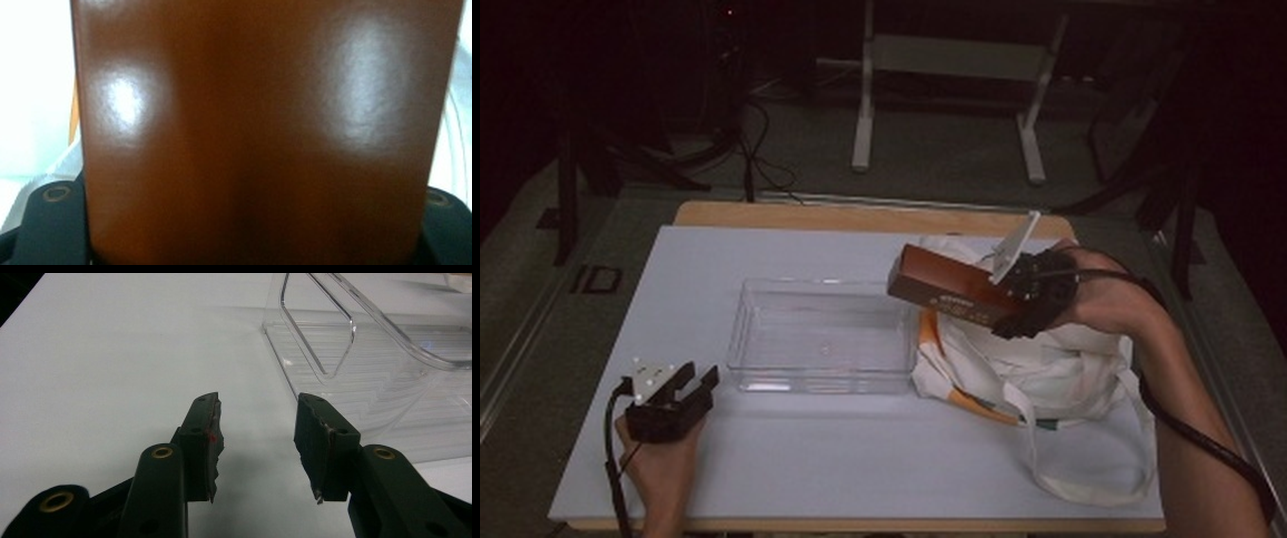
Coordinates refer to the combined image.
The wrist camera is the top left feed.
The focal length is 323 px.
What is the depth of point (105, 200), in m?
0.06
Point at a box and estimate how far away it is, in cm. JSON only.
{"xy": [262, 116], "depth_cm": 5.6}
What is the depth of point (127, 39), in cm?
5.4
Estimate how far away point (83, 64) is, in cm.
5.5
